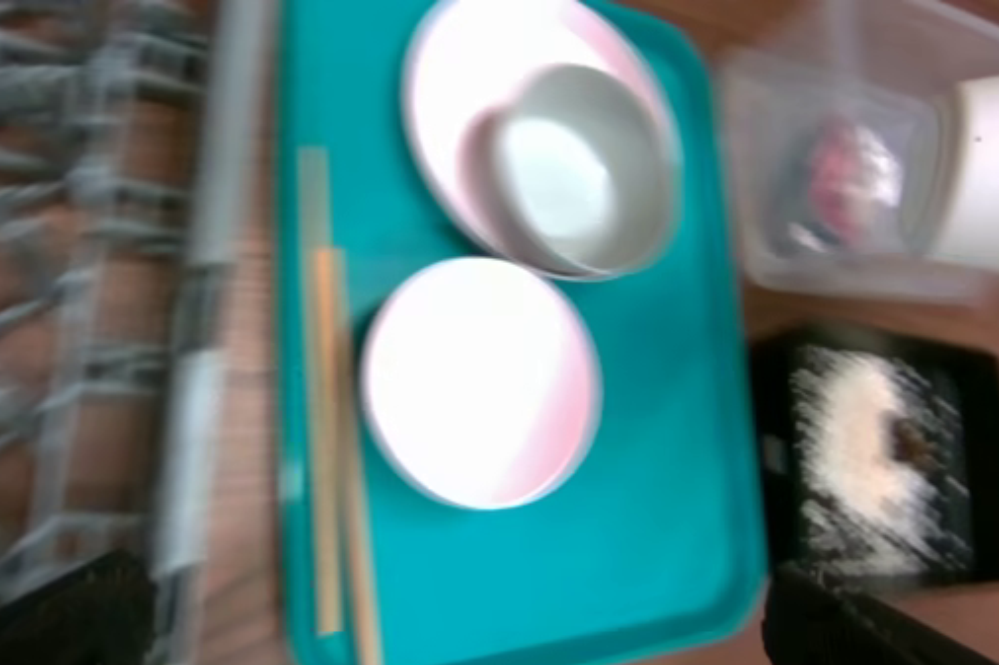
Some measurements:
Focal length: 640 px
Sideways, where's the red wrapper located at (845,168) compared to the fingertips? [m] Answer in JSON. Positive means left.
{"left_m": -0.235}
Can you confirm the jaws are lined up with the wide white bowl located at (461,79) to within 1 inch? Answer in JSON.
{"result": false}
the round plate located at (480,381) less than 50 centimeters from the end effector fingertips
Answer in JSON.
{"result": true}
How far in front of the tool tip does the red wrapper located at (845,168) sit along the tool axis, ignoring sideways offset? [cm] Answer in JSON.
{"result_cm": 33.1}
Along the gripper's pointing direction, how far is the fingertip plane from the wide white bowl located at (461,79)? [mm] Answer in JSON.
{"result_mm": 331}
